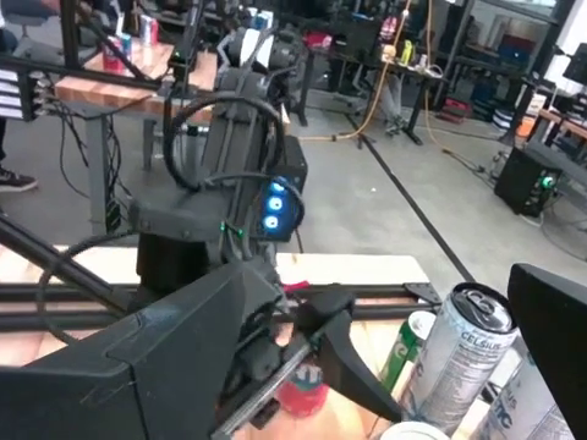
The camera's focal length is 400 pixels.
Is the red can @ (301, 395) on the left or right of the gripper as seen in the photo?
(a) left (b) right
(a) left
In the wrist camera image, what side-to-side and up-down translation aligns the tool tip with the green can @ (416, 328)?
(a) left: 8 cm and down: 26 cm (b) right: 8 cm and up: 26 cm (c) right: 8 cm and down: 26 cm (d) left: 8 cm and up: 26 cm
(c) right: 8 cm and down: 26 cm
The green can @ (416, 328): still ahead of the fingertips after they advance 20 cm in the direction they face?
(a) Yes (b) No
(a) Yes
Along the approach direction, how far is the red can @ (301, 395) past the fingertips?
(a) 9 cm (b) 28 cm (c) 15 cm (d) 50 cm
(b) 28 cm
by how far is the red can @ (301, 395) above or below the gripper axis in the wrist cam image
(a) down: 32 cm (b) up: 32 cm
(a) down: 32 cm
